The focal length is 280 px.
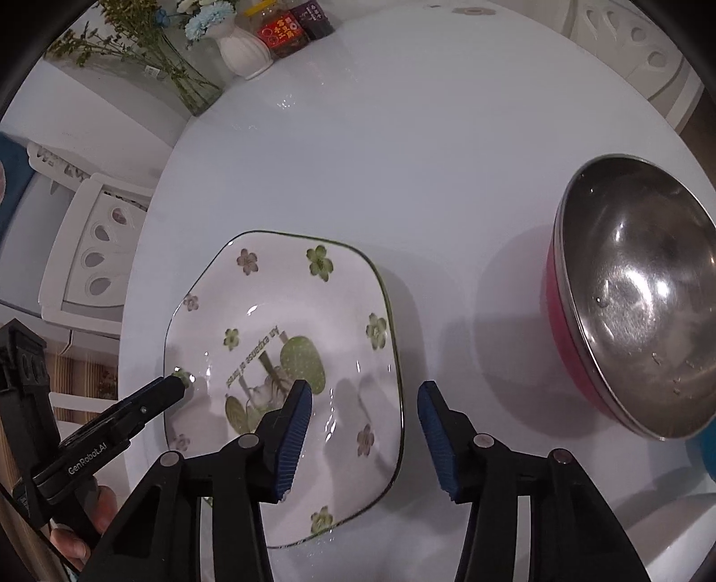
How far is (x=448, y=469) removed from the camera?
6.8 cm

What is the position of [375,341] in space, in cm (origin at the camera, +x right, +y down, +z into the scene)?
(0.7, 1.2, 12.6)

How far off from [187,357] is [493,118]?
29.6cm

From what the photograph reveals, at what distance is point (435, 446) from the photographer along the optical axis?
83 millimetres

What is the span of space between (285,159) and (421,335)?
211mm

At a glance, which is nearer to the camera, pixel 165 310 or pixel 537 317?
pixel 537 317

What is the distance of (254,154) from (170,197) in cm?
20.1

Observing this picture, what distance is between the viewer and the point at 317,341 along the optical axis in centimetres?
15.1

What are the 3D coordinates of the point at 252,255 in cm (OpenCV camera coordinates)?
(-7.0, -3.9, 16.7)

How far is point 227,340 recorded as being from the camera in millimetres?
179

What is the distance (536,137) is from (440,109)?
8.4cm

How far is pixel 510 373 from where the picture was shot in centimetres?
11.9

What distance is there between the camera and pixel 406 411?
135mm

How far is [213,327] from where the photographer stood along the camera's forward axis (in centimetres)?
18.0

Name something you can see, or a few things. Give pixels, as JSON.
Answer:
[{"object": "pink steel-lined bowl", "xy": [635, 308]}, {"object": "blue bowl", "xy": [704, 452]}, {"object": "white vase", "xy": [244, 53]}]

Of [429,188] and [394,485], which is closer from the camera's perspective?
[394,485]

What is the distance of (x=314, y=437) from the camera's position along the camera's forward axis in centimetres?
13.8

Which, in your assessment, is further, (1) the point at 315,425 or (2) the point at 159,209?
(2) the point at 159,209
